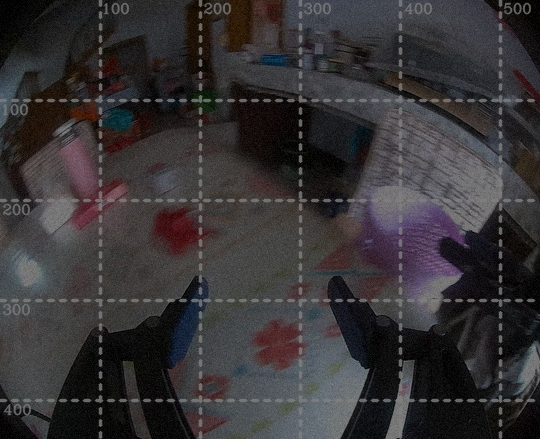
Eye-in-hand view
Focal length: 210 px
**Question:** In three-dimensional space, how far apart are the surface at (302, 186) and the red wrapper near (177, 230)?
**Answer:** 54.3 inches

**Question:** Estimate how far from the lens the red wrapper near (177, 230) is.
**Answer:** 10.5 inches

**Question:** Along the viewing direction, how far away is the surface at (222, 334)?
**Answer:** 7.5 inches

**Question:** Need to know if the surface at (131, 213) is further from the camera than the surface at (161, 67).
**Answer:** No

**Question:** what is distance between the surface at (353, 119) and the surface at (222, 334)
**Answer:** 39.3 inches

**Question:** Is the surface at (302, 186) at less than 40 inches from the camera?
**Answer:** No

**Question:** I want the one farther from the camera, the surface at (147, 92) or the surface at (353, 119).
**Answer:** The surface at (147, 92)

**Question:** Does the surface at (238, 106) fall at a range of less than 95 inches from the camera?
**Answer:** Yes

